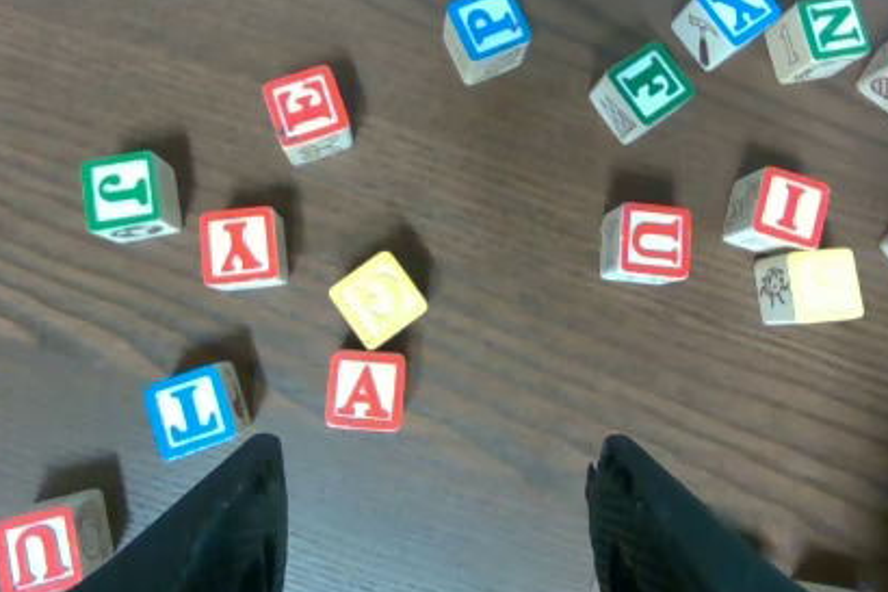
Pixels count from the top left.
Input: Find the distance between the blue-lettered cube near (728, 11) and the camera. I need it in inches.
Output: around 12.4 inches
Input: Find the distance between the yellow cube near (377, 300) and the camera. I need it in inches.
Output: around 11.2 inches
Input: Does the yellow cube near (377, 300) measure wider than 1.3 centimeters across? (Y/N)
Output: Y
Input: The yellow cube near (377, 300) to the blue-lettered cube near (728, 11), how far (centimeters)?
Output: around 20.1 centimeters
